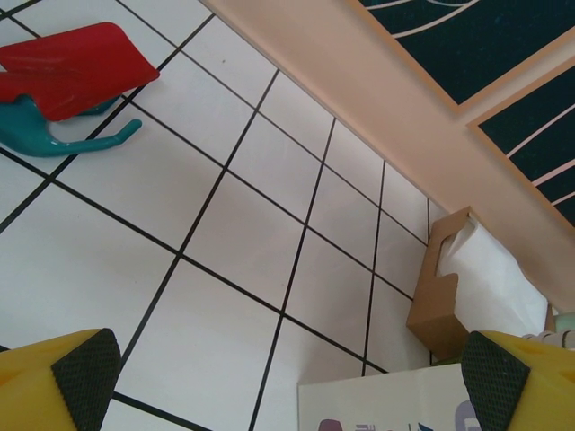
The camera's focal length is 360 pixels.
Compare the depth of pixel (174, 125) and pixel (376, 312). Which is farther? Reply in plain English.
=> In this photo, of pixel (174, 125) and pixel (376, 312), the more distant one is pixel (376, 312).
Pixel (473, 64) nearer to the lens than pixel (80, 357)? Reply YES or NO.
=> NO
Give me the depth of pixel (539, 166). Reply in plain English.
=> The distance between the camera and pixel (539, 166) comes out to 51.5 cm.
